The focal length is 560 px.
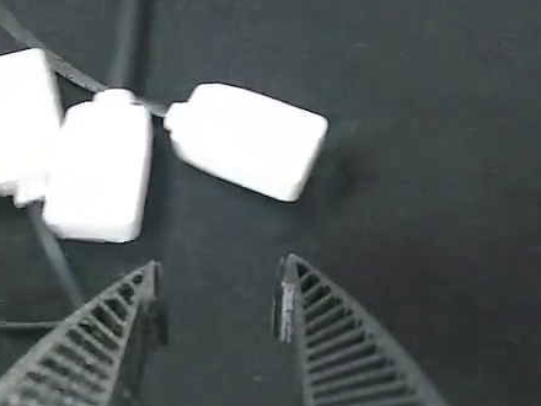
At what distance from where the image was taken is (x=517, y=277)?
20.8cm

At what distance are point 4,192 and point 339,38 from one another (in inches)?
5.82

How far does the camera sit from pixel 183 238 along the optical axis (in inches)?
8.04

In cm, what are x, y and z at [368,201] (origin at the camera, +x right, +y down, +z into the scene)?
(3.6, -0.1, 21.4)

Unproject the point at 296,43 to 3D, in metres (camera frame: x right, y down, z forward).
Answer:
(0.011, -0.066, 0.235)

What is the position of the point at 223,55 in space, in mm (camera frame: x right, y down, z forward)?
(-20, -61, 232)

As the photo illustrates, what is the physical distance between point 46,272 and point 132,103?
71 millimetres

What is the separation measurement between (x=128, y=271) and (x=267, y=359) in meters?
0.058

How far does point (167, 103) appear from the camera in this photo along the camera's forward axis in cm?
22.2

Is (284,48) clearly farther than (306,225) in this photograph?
Yes

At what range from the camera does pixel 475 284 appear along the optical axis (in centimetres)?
20.6

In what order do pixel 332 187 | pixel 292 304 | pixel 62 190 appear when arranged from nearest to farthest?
pixel 292 304 → pixel 62 190 → pixel 332 187

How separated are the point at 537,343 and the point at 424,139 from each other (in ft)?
0.271

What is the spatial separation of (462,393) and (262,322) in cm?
7.0

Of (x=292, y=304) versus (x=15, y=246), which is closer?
(x=292, y=304)

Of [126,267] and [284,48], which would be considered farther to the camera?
[284,48]

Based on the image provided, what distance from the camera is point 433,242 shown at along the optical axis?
210 mm

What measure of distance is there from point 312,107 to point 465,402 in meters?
0.119

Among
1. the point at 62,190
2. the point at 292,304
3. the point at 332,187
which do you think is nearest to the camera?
the point at 292,304

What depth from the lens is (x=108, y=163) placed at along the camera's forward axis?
0.646 ft

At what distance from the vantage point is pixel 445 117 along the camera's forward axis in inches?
8.98

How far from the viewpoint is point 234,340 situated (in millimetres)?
193

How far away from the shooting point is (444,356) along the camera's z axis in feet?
0.645
